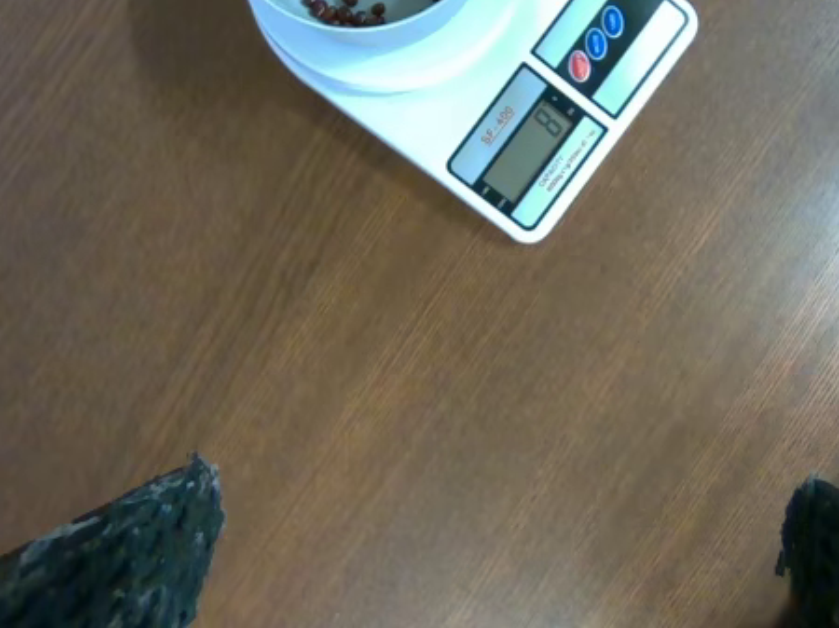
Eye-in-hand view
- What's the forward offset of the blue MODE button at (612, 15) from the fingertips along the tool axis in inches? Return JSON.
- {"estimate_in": 10.7}
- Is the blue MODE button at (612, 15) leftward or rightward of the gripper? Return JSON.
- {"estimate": "right"}
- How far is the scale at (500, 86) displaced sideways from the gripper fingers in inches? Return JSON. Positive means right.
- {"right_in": -0.2}
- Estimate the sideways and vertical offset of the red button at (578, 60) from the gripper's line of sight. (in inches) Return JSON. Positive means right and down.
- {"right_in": 1.4, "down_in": -1.7}
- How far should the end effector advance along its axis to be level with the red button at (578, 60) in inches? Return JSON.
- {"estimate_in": 10.2}
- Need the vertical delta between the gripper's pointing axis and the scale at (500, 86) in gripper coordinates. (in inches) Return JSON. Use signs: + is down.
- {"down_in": -1.2}
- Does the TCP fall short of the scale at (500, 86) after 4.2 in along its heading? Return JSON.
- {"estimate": true}
